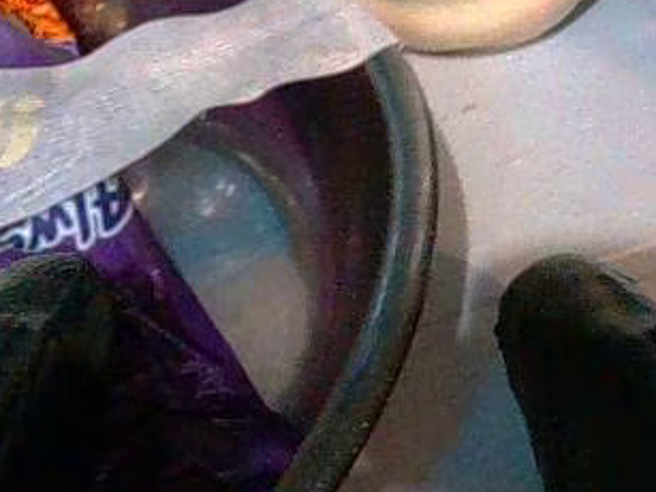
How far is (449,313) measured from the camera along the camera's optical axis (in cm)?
13.2

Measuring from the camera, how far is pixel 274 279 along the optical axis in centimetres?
14.1

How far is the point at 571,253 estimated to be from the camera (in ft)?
0.45

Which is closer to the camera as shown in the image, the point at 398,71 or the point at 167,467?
the point at 167,467

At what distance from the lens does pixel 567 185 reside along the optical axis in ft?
0.48

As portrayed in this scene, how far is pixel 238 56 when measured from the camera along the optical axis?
138 mm

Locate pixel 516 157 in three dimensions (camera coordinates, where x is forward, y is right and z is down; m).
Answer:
(0.152, 0.032, -0.015)

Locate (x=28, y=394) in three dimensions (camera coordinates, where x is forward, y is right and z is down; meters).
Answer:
(0.070, -0.025, 0.012)

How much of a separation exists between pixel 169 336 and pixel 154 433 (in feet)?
0.04

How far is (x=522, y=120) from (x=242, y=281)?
57 millimetres

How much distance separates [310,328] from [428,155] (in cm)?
3.1

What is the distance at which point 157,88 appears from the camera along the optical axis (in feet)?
0.44

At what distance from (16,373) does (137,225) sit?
2.31 inches

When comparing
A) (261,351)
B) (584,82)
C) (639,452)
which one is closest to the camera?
(639,452)

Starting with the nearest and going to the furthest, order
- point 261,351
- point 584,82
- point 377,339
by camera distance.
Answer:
point 377,339 < point 261,351 < point 584,82

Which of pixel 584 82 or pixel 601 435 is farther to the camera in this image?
pixel 584 82

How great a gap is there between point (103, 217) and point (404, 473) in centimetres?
5.5

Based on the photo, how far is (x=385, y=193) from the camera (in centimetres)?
12.3

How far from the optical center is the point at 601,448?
0.268ft

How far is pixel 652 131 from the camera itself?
0.491 ft

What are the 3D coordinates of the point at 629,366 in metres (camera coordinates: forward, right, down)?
(0.076, 0.025, 0.010)

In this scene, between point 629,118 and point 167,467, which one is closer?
point 167,467
